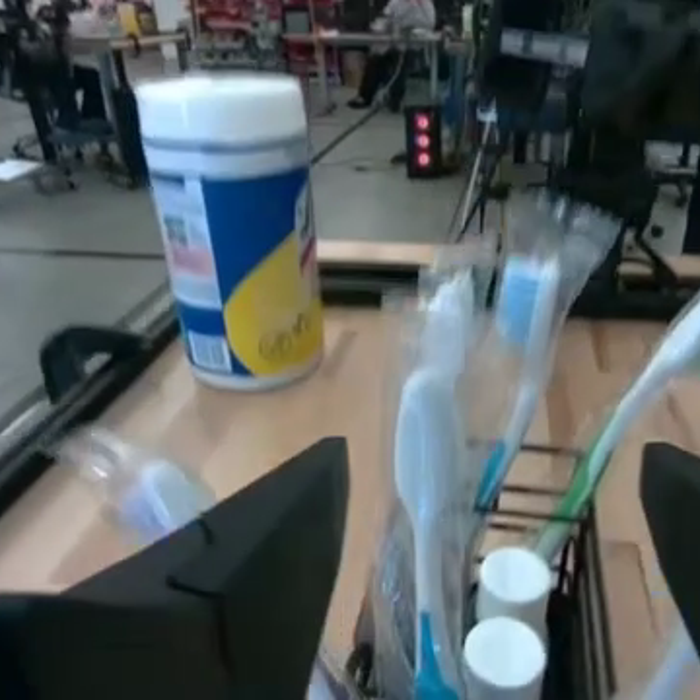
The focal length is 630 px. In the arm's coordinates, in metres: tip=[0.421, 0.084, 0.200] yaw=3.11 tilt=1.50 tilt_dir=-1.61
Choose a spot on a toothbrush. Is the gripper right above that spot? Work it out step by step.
Toothbrush: pixel (426, 428)
Going straight down, the gripper lands: below the image
Gap right in the image ≈ -0.013 m
Gap up in the image ≈ 0.033 m
Image right, in the arm's axes = (cos(yaw), sin(yaw)) = (cos(3.11), sin(3.11)) = (-1.000, 0.032)
Image up, in the arm's axes = (-sin(yaw), cos(yaw)) = (-0.032, -1.000)
Move = gap right × image right + gap up × image up = -0.013 × (-1.000, 0.032) + 0.033 × (-0.032, -1.000) = (0.012, -0.033) m
Goal = tip + move = (0.421, 0.084) + (0.012, -0.033) = (0.433, 0.051) m
Length of the move = √(0.012² + (-0.033)²) = 0.035 m
Lined up (within 0.02 m)? 0.035 ≥ 0.02, so no
